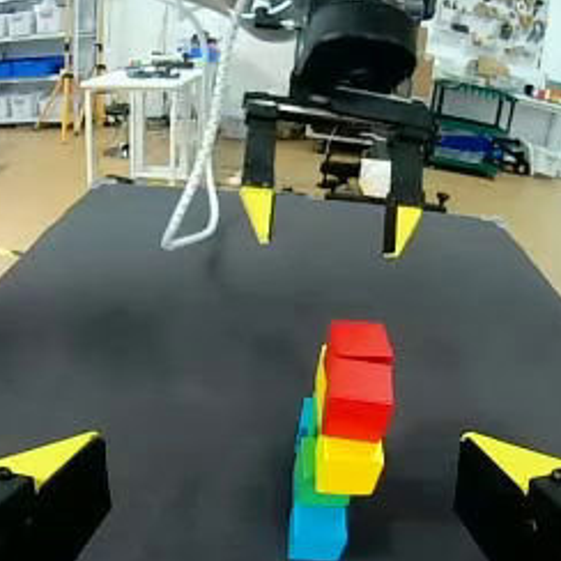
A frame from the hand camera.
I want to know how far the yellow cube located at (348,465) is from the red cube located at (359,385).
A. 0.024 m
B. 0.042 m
B.
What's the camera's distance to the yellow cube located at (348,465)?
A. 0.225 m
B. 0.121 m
A.
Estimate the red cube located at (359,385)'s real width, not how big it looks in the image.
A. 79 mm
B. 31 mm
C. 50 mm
B.
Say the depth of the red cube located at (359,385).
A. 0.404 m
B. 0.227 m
B.
